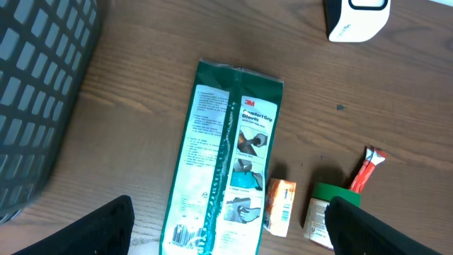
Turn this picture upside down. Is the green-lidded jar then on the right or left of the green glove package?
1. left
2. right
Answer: 1
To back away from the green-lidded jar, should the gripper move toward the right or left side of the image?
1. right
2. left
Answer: 2
